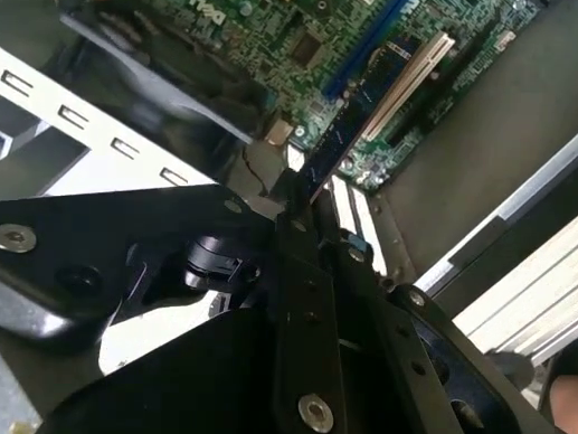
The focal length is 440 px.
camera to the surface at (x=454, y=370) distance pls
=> Maybe 10.1 centimetres.
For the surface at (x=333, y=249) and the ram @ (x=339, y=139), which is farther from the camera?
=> The ram @ (x=339, y=139).
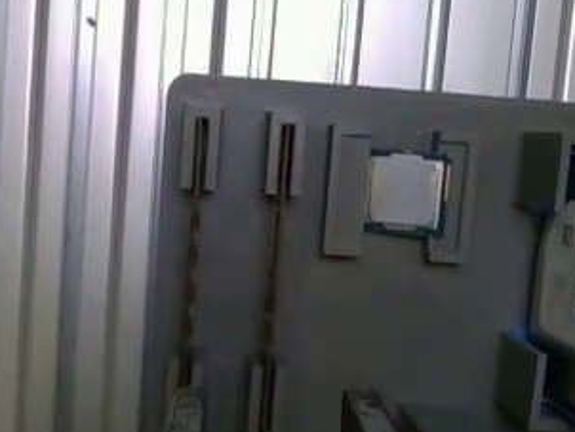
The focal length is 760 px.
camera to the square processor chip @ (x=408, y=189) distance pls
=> Maybe 33.6 centimetres.
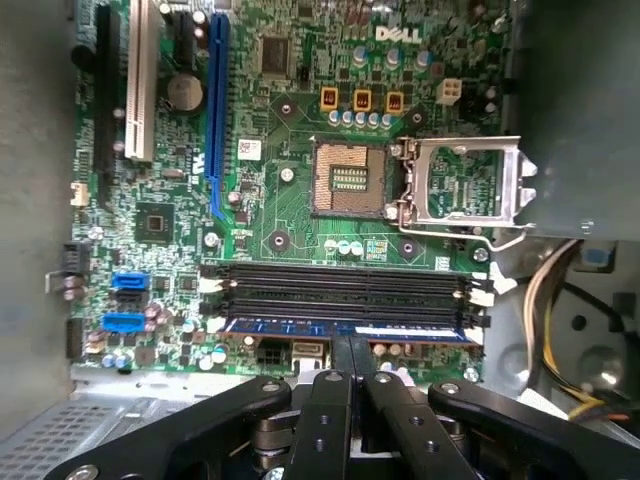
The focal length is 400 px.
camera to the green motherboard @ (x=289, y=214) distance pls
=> Maybe 22.7 centimetres.
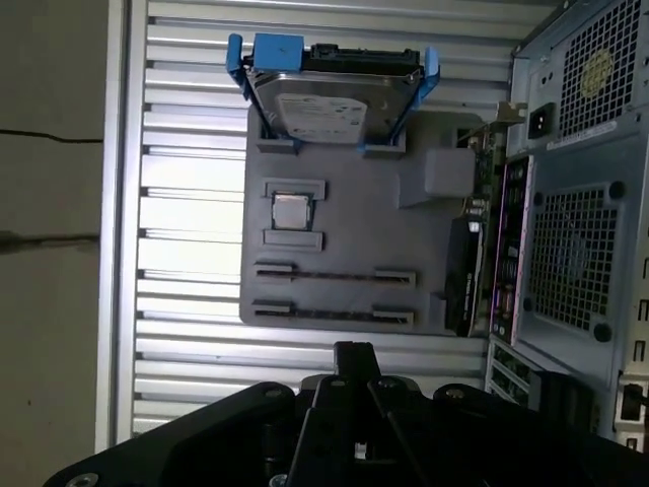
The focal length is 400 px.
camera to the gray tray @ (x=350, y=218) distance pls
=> Maybe 37.0 centimetres.
